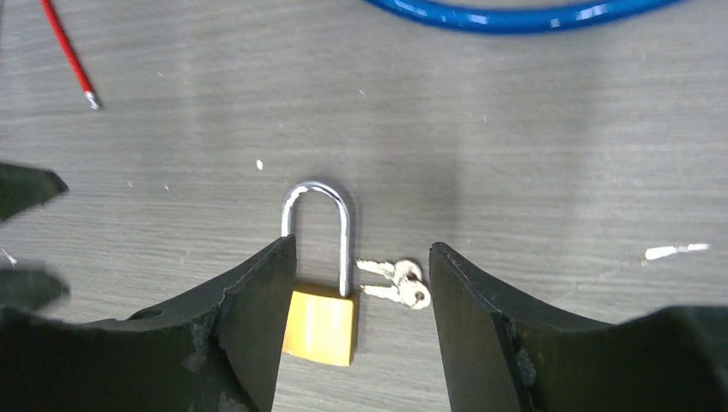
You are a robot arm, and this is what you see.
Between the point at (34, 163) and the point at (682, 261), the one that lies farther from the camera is the point at (34, 163).
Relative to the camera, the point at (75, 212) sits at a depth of 30.0 cm.
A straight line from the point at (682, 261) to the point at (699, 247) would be 1.0 cm long.
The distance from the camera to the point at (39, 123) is 29.4 cm.
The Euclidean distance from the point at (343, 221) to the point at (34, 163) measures 27.6 cm.
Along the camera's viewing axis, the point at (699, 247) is 17.9 cm out.
